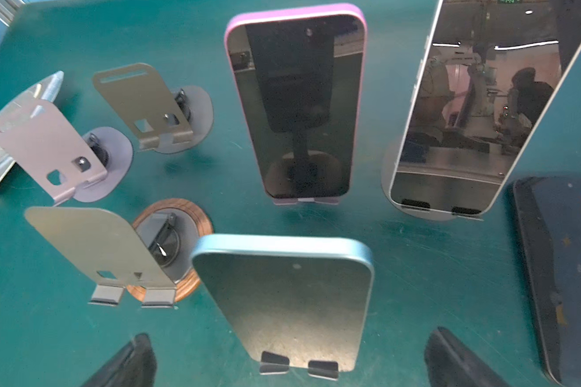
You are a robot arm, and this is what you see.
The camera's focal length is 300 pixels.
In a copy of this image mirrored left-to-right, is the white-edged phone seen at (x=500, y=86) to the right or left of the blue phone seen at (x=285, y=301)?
left
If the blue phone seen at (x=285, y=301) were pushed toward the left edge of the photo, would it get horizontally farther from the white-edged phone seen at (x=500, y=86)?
yes
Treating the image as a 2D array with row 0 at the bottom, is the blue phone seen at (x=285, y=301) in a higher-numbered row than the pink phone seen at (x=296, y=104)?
no
